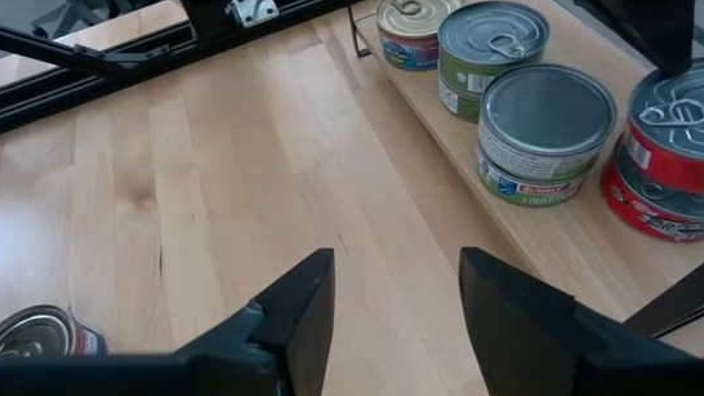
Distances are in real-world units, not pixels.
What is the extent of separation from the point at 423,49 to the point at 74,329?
0.38 m

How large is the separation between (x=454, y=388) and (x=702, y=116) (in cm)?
23.1

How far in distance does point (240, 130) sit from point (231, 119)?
0.03 metres

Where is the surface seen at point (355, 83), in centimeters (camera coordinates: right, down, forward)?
(0.4, -13.4, 49.1)

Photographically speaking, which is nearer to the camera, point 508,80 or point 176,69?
point 508,80

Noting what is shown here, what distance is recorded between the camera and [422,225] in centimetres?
37.2

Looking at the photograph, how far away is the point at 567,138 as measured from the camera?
0.27 m

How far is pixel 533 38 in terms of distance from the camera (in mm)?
325

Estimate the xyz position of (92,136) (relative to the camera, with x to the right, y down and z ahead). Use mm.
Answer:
(-320, -76, 514)

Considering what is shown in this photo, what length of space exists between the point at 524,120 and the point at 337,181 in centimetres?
19.0

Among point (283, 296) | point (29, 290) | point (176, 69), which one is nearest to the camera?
point (283, 296)

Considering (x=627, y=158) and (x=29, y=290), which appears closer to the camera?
(x=627, y=158)

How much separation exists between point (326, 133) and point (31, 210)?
0.34 m

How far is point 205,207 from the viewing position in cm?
42.2

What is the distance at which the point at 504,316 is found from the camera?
0.262 feet

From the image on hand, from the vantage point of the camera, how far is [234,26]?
0.56 metres

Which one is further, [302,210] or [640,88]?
[302,210]

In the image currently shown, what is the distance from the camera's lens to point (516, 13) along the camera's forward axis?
0.34m

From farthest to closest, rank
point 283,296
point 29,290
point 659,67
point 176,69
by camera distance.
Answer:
point 176,69, point 29,290, point 659,67, point 283,296

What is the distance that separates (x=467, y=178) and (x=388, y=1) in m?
0.20

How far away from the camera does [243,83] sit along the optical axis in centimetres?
52.5

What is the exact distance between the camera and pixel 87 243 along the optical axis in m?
0.42

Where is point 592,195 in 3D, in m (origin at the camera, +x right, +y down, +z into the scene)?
(0.177, -0.002, 0.309)
